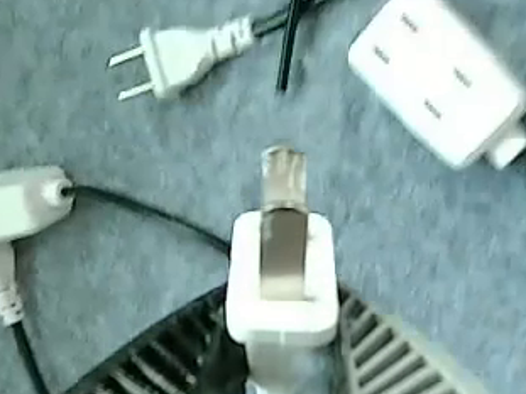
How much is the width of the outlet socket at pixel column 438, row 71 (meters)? 0.032
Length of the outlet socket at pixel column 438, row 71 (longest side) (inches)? 2.3
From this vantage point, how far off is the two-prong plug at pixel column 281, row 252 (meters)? 0.119
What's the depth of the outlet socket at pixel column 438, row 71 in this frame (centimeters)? 21.5
